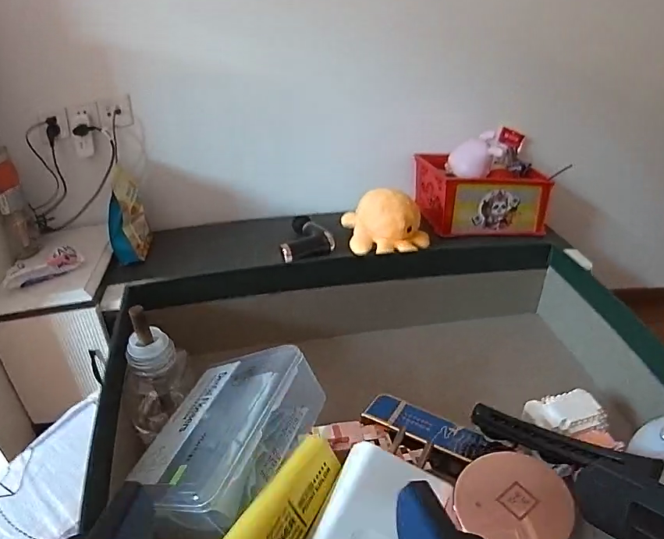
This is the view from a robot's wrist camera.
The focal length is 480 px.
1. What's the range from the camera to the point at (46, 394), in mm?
988 mm.
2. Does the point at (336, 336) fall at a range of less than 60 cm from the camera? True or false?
true
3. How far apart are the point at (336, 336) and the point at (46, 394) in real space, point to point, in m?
Straight line: 1.006 m.
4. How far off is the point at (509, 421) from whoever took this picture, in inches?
I'd estimate 7.8 in.
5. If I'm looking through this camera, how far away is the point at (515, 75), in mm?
1247 mm or so.
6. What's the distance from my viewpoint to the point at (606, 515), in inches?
Roughly 3.9 in from the viewpoint.
